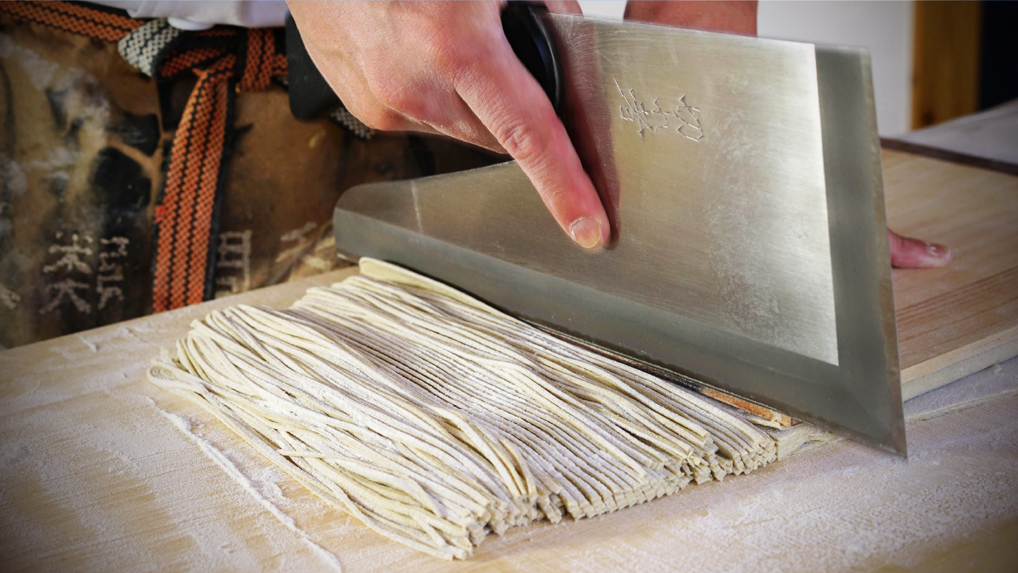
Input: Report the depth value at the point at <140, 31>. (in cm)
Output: I'd say 72.6 centimetres.
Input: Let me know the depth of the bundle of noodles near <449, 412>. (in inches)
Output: Looks like 20.2 inches.
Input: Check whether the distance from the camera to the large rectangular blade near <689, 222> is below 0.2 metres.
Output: no
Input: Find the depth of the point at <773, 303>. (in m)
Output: Estimated at 0.500 metres.
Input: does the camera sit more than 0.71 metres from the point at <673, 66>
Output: no
